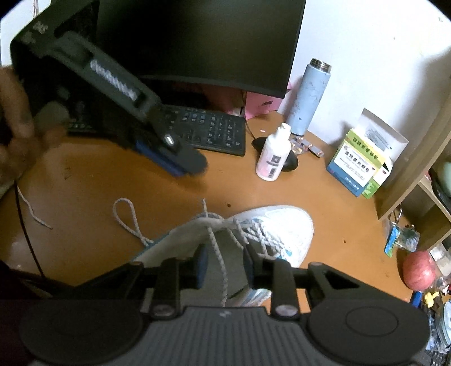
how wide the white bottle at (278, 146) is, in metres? 0.044 metres.
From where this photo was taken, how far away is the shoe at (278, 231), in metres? 0.232 metres.
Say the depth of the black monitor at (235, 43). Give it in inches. 12.7 inches.
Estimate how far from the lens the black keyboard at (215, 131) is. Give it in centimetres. 42.6 centimetres.
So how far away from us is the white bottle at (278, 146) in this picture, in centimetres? 33.4 centimetres.
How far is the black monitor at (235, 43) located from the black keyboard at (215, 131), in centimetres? 19.2 centimetres.
